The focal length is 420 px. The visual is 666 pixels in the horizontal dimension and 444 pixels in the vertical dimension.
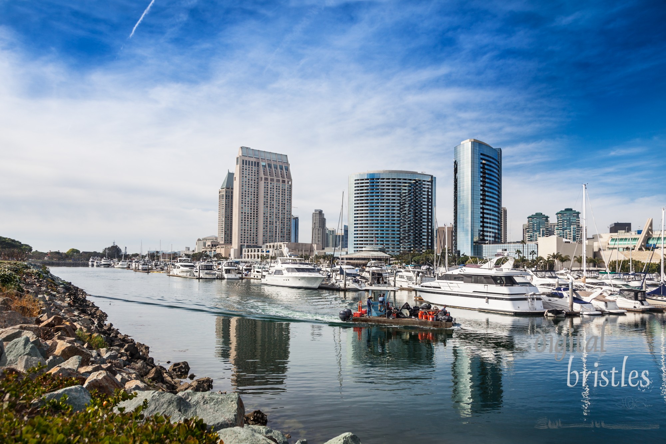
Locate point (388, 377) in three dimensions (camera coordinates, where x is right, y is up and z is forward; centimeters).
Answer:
(258, -724, 1950)

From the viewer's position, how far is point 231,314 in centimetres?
3928

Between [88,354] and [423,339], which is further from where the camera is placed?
[423,339]

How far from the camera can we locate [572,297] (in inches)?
1681

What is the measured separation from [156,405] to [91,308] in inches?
1370

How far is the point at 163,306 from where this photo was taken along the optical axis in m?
45.8

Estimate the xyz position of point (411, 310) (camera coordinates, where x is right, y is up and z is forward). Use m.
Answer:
(6.25, -7.09, 33.41)

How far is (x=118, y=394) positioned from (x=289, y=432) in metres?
6.42

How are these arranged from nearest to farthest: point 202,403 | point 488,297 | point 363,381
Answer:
point 202,403 < point 363,381 < point 488,297

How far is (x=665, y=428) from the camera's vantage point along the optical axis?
45.5 feet

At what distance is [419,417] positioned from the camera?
14258 millimetres

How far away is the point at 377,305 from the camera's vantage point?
115ft

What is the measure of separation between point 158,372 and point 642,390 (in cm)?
1998

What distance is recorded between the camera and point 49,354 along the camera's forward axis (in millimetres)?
12180

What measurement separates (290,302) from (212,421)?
41.8 metres

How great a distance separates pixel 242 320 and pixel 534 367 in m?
23.1

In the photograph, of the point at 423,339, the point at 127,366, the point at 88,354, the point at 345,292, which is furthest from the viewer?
the point at 345,292

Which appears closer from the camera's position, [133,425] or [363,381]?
[133,425]

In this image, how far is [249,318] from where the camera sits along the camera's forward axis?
120ft

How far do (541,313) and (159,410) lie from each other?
41662mm

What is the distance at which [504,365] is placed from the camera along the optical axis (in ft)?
71.6

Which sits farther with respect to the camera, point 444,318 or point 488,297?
point 488,297

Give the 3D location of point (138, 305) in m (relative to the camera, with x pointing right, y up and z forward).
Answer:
(-21.97, -9.38, 47.19)
